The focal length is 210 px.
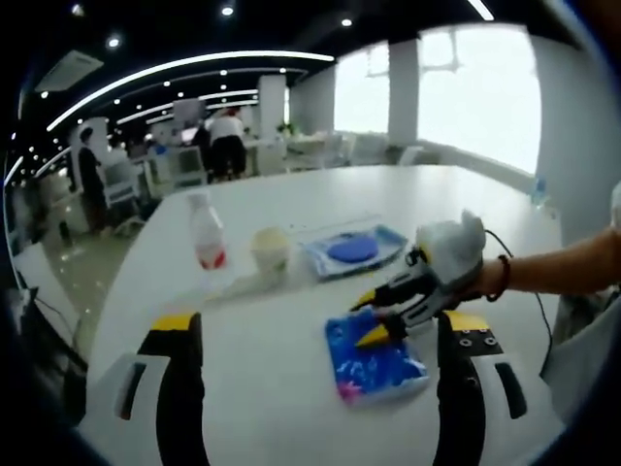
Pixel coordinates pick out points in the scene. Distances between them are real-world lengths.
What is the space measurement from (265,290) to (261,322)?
2.61 inches

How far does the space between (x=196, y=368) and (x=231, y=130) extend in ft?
7.258

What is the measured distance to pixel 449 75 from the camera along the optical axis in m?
1.631

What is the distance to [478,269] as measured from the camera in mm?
176

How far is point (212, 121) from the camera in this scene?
1.828 meters

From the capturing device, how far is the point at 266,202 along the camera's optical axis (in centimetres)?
67.1

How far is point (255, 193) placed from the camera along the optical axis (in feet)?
2.482

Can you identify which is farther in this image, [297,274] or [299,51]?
[299,51]

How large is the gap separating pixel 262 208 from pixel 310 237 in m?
0.238

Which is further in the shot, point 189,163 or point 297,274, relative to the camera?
point 189,163

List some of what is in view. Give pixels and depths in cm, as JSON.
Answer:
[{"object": "packet", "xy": [375, 367], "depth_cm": 19.0}]

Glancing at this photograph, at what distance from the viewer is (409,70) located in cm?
211.8

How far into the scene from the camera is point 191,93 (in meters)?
4.247

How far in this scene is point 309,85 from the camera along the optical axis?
4.704 meters

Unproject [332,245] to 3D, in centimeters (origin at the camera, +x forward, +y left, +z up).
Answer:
(43.5, -2.8, -3.6)

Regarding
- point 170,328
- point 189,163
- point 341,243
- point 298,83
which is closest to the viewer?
point 170,328

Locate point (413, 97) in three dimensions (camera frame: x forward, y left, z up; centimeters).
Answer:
(227.1, -134.3, 184.5)

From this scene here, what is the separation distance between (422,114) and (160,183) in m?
4.312
